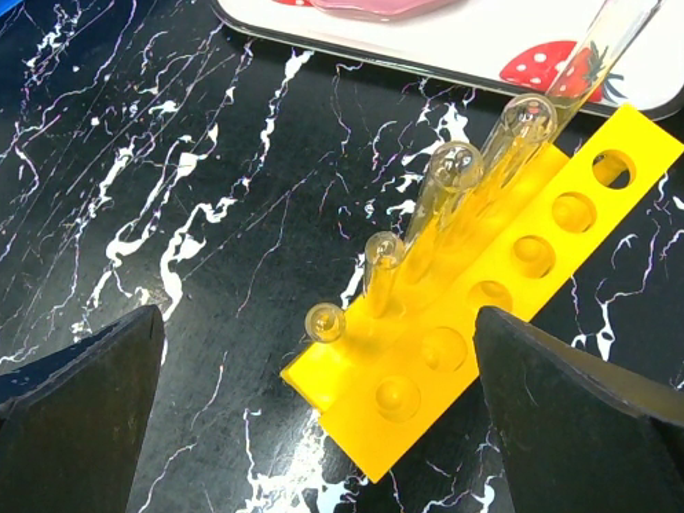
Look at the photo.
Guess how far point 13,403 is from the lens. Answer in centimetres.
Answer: 8.0
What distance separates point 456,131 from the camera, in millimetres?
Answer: 381
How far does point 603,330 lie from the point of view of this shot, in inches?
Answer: 13.7
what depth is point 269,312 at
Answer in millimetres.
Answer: 356
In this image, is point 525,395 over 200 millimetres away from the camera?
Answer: no
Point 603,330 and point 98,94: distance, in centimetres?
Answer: 39.1
